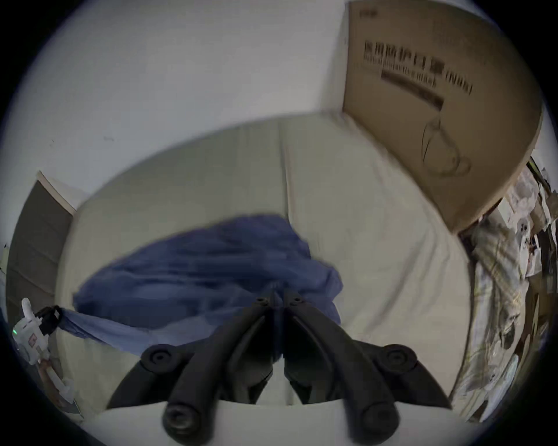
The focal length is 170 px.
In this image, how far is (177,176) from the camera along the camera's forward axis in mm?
350

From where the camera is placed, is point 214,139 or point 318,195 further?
point 214,139

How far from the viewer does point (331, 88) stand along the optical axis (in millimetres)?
455

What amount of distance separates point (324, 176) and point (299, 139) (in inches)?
5.68

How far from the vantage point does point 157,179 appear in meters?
0.359

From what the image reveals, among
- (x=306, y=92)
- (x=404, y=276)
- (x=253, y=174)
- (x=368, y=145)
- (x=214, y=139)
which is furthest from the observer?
(x=306, y=92)

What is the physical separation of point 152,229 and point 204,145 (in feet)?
0.907

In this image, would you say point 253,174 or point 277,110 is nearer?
point 253,174

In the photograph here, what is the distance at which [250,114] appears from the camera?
491 millimetres

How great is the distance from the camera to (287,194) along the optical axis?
11.21 inches

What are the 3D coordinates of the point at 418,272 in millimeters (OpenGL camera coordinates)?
(220, -77, -192)

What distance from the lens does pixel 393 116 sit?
1.025 ft

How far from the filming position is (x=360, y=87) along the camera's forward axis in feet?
1.236

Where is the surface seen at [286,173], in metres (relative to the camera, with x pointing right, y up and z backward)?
(0.016, 0.098, -0.314)

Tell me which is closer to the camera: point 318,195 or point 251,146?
point 318,195

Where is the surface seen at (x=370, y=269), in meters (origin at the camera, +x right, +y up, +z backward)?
(0.130, -0.066, -0.206)

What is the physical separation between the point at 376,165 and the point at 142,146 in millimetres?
760

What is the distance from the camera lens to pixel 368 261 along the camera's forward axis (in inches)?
8.36

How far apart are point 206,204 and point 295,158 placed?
20.8cm

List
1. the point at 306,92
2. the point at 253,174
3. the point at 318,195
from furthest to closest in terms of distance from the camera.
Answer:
the point at 306,92 → the point at 253,174 → the point at 318,195

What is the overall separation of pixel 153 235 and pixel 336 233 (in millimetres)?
334

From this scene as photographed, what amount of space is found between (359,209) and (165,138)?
25.54 inches

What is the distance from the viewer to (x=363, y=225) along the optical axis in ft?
0.797
